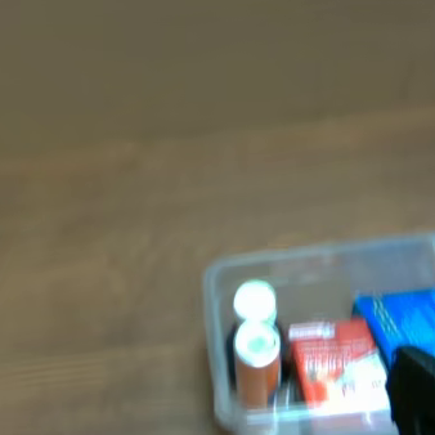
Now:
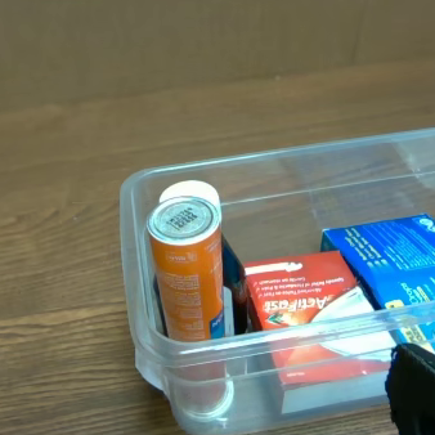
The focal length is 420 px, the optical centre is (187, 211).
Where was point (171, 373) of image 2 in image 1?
[240, 426]
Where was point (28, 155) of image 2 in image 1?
[112, 195]
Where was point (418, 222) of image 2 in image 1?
[434, 296]
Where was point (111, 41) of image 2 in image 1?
[180, 89]
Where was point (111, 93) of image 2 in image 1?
[177, 130]
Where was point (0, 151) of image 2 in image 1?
[88, 190]
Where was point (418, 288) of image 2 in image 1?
hidden
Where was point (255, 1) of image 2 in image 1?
[311, 53]
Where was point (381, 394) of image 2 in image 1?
out of view
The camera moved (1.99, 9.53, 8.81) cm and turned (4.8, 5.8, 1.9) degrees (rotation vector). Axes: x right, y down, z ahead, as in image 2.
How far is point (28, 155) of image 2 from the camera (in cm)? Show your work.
Same point in image 1: (112, 195)
Lens distortion: small
With the camera's turn undone = (112, 195) rotated by (-4.8, -5.8, -1.9) degrees = (67, 234)
Disparity in y = 234 - 155 = 79 px
Pixels from centre = 234 - 211 = 23 px
Depth = (focal length * move down - pixels from centre * move ahead) / disparity = (420 * 9.53 - 23 * 8.81) / 79 = (4002.6 - 202.63) / 79 = 3799.97 / 79 = 48.1 cm
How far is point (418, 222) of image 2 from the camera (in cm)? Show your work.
Same point in image 1: (434, 296)
Lens distortion: small
With the camera's turn undone = (434, 296) rotated by (-4.8, -5.8, -1.9) degrees = (387, 320)
Disparity in y = 320 - 222 = 98 px
Pixels from centre = 320 - 211 = 109 px
Depth = (focal length * move down - pixels from centre * move ahead) / disparity = (420 * 9.53 - 109 * 8.81) / 98 = (4002.6 - 960.29) / 98 = 3042.31 / 98 = 31.0 cm
